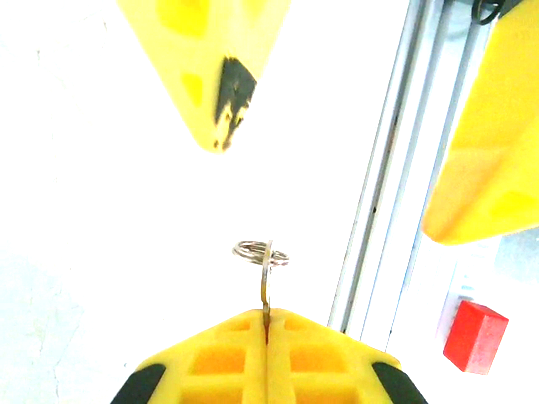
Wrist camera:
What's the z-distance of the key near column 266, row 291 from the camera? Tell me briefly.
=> About 8.6 cm.
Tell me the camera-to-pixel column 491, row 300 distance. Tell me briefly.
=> Somewhere near 33.4 cm.
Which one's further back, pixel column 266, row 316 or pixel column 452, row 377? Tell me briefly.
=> Pixel column 452, row 377 is further away.
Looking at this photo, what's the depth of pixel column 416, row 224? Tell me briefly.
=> 31.1 cm, roughly.
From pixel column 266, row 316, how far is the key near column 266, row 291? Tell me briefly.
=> Around 0.6 cm.
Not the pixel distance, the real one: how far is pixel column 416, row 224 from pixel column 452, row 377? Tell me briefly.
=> Around 17.4 cm, point to point.
